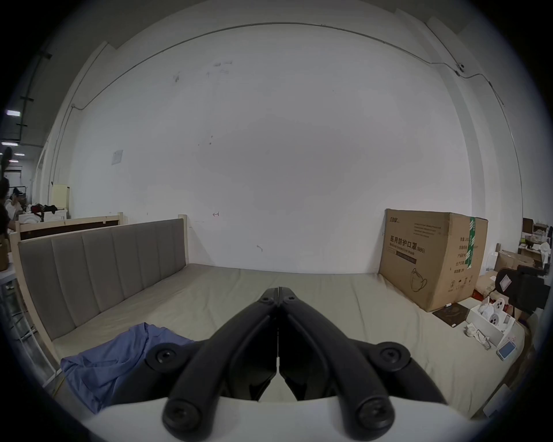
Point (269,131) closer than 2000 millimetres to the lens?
yes
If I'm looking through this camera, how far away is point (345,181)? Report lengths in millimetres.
1066 millimetres, roughly.
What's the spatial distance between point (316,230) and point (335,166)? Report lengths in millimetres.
I'd say 478 millimetres.
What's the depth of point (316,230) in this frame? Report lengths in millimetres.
I'd say 1106 millimetres.
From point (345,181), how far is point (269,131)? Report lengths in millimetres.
Just about 648 millimetres.
